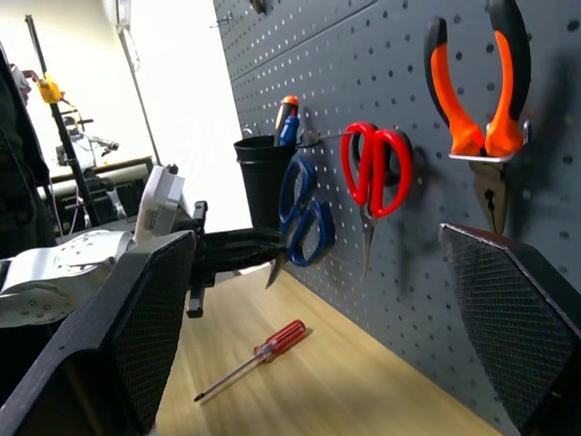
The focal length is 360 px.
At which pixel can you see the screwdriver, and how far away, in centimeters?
(259, 353), 50.3 centimeters

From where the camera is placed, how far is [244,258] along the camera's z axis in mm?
349

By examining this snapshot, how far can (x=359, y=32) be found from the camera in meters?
0.330

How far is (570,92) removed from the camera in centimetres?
19.4

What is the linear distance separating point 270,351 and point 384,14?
16.95 inches

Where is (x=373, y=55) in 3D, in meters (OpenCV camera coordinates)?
(0.081, -0.146, 0.324)

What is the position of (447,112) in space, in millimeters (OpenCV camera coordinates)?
(104, -67, 228)

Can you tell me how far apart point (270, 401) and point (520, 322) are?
0.415 meters

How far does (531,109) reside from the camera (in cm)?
21.5

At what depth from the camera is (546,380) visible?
0.209 ft

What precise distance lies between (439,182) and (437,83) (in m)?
0.096

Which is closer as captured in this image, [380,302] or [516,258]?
[516,258]

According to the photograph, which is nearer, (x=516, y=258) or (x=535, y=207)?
(x=516, y=258)

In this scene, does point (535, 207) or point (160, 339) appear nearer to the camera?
point (160, 339)

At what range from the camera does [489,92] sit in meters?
0.233

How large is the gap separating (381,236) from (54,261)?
0.324 meters

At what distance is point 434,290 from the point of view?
34.8cm

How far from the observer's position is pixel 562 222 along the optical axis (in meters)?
0.219
